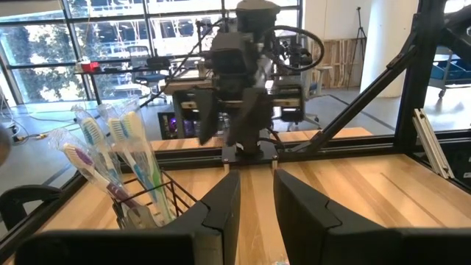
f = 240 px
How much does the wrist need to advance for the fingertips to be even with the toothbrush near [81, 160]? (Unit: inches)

~4.3 in

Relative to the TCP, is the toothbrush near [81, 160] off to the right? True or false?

false

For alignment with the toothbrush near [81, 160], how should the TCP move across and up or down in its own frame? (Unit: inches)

left by 6.4 in; down by 1.8 in

